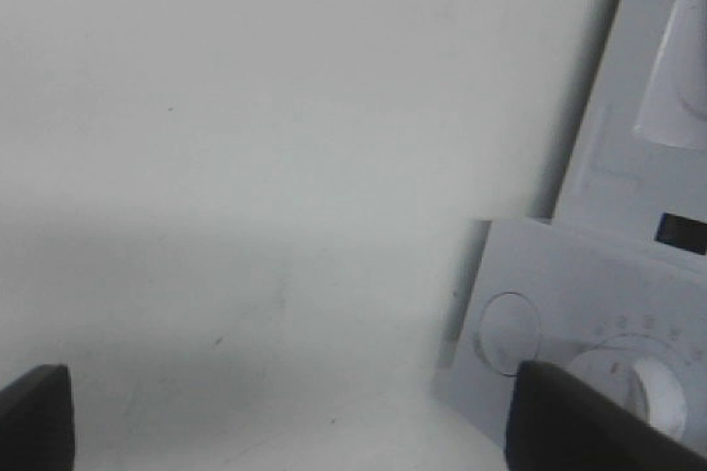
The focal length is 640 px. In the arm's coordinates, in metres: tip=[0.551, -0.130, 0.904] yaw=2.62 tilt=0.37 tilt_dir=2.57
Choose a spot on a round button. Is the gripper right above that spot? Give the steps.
Round button: at (509, 322)
Going straight down, the gripper lands at: (143, 187)
Gap right in the image ≈ 0.144 m
Gap up in the image ≈ -0.062 m
Image right, in the arm's axes = (cos(yaw), sin(yaw)) = (cos(2.62), sin(2.62)) = (-0.867, 0.498)
Image up, in the arm's axes = (-sin(yaw), cos(yaw)) = (-0.498, -0.867)
Move = gap right × image right + gap up × image up = 0.144 × (-0.867, 0.498) + (-0.062) × (-0.498, -0.867) = (-0.094, 0.125) m
Goal = tip + move = (0.551, -0.130) + (-0.094, 0.125) = (0.457, -0.005) m
Length of the move = √((-0.094)² + 0.125²) = 0.156 m
Lined up (within 0.02 m)? 0.156 ≥ 0.02, so no
